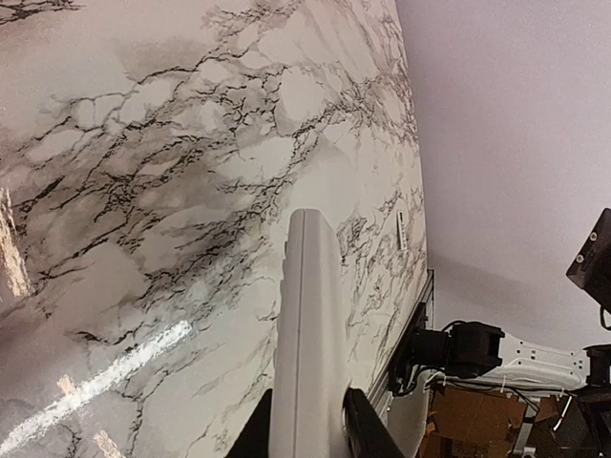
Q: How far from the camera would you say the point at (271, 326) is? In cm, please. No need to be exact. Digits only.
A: 21
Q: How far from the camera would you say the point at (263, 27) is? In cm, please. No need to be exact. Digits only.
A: 19
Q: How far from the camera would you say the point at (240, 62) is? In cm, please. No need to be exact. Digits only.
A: 17
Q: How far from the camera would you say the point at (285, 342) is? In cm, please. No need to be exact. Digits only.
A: 9
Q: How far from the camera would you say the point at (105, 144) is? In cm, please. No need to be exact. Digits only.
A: 11
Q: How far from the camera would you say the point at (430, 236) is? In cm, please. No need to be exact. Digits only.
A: 66
